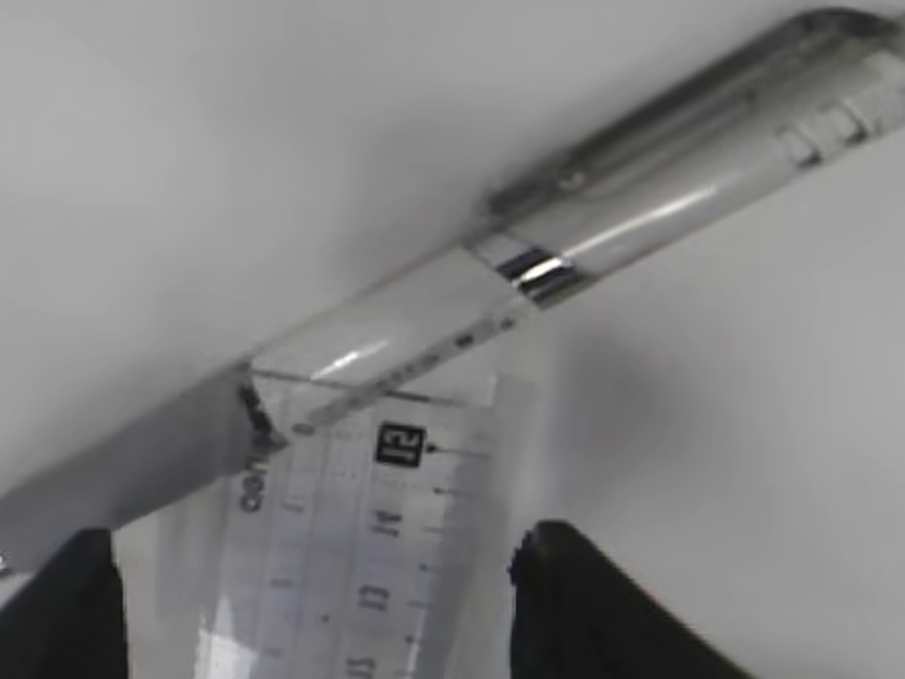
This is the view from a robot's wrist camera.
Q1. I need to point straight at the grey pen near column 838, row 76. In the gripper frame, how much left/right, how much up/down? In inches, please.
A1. 2.3 to the right / 2.1 up

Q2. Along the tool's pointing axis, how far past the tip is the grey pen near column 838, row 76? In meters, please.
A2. 0.010

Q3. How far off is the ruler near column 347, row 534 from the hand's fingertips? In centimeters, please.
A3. 0.8

